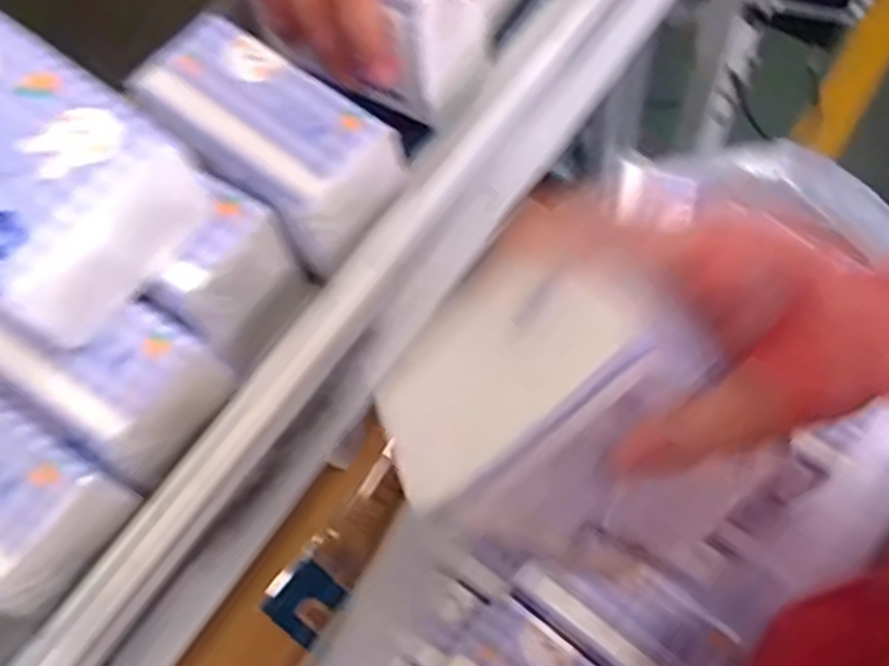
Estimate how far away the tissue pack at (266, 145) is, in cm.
45.8
